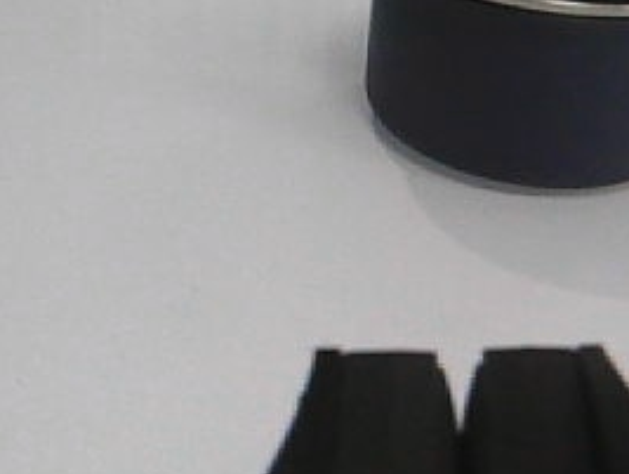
Question: how far away is the spot at x=597, y=140 from the camera in this shot
I need it in cm.
Answer: Estimated at 48.1 cm.

Question: How far back from the lens is the spot at x=8, y=22 in cm?
Answer: Somewhere near 61.4 cm.

Question: What distance separates the spot at x=100, y=307 from the camera in cm?
Answer: Roughly 41.8 cm.

Question: What is the depth value of the spot at x=623, y=251 in cm?
Answer: I'd say 46.2 cm.

